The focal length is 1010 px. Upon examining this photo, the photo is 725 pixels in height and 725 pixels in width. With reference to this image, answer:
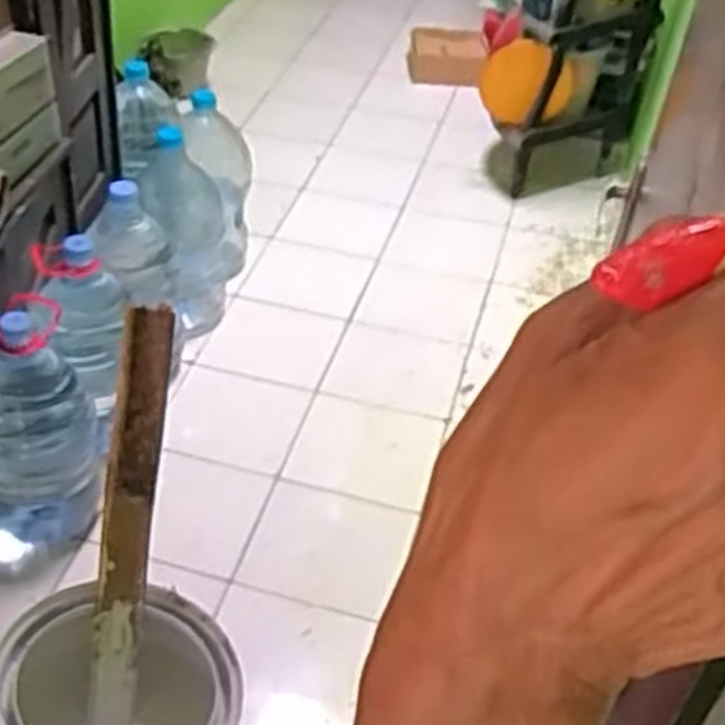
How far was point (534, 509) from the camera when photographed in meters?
0.216

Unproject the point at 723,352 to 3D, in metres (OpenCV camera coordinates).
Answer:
(0.065, -0.001, 0.199)

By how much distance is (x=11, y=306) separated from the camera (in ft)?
6.044

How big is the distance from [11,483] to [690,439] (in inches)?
71.69

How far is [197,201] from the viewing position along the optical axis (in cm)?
259.2

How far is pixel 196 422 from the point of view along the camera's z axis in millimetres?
2535

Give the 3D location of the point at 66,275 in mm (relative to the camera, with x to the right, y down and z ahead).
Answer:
(-591, -170, 1990)

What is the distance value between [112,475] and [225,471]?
5.728 ft

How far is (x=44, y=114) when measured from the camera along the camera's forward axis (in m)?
2.095

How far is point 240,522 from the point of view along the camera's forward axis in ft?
6.733

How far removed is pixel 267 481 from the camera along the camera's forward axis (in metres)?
2.148

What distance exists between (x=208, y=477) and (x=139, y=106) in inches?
45.02

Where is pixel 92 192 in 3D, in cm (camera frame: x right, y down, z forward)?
(-67.2, -41.4, 250.6)

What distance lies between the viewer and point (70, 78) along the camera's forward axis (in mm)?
2306

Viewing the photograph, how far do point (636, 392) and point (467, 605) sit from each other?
5.7cm

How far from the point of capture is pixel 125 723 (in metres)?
0.431

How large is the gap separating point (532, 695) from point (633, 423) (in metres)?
0.065
